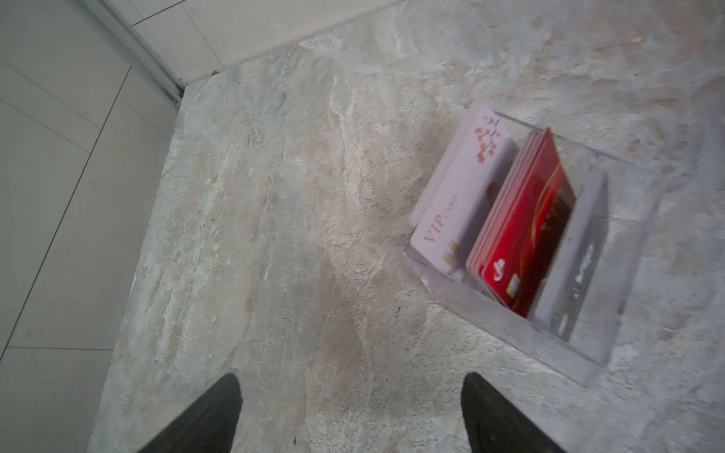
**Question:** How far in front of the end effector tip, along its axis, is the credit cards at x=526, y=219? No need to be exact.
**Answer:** 6 centimetres

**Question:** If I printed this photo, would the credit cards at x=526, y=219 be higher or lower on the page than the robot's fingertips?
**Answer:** higher

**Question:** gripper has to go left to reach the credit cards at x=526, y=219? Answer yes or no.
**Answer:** no

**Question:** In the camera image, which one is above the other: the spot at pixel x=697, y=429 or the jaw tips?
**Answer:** the jaw tips

